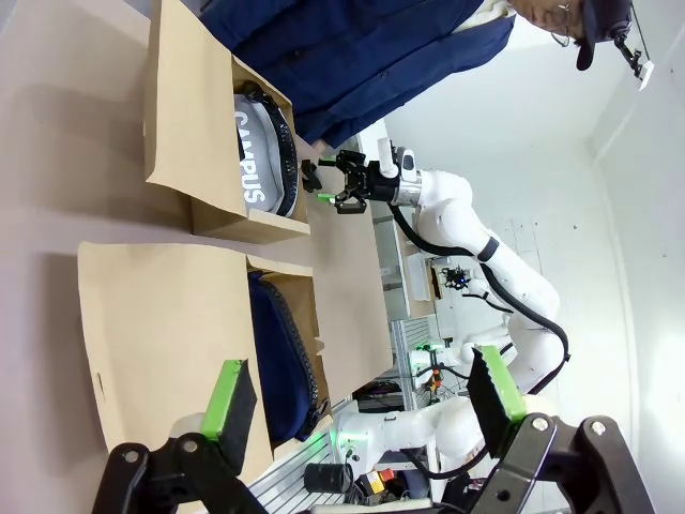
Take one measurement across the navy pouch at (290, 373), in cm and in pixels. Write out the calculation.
Real size ≈ 19.7 cm
Edges: (277, 289), (301, 441)
Size in the image = √((301 - 277)² + (441 - 289)²) = 154 px
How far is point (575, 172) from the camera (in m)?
3.112
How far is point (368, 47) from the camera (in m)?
0.710
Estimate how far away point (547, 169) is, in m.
3.225
